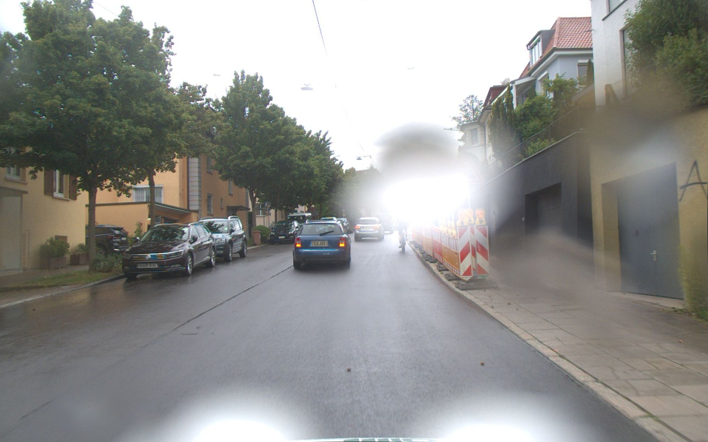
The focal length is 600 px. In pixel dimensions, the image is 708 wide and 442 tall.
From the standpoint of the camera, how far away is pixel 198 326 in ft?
26.9

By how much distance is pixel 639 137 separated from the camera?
10610 mm

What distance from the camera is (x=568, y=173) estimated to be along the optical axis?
13.4 m

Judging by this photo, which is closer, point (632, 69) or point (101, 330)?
point (101, 330)

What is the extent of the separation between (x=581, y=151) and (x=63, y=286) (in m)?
12.9

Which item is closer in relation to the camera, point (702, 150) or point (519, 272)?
point (702, 150)

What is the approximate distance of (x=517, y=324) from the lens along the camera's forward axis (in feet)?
27.2

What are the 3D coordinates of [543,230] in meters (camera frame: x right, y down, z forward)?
(5.02, 0.33, 16.30)

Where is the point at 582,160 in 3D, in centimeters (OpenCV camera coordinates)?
(465, -114, 1247)

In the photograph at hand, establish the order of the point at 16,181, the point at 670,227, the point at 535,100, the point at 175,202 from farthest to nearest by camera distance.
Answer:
the point at 175,202
the point at 535,100
the point at 16,181
the point at 670,227

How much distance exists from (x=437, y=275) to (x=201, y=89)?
13530 millimetres

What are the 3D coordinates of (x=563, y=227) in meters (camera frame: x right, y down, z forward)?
(4.92, 0.23, 14.38)

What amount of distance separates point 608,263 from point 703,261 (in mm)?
3399

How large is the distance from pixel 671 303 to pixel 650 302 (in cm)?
33

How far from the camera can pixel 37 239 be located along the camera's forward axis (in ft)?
73.4

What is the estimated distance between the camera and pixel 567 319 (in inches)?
336

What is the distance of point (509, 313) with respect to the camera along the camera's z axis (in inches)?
364

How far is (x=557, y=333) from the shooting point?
7.63m

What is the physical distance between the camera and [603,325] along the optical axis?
8.05m

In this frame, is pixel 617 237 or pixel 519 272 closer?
pixel 617 237

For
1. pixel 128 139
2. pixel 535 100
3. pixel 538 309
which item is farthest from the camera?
pixel 535 100

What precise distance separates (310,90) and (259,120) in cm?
1343

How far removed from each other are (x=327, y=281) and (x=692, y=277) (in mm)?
7996
